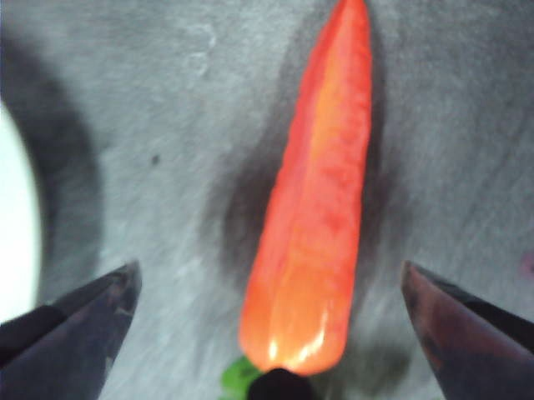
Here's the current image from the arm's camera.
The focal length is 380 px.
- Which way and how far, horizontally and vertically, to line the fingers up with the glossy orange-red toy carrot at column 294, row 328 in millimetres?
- Slide 7 millimetres right and 11 millimetres down.
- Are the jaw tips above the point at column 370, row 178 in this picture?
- No.
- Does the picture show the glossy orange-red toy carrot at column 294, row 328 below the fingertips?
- Yes.
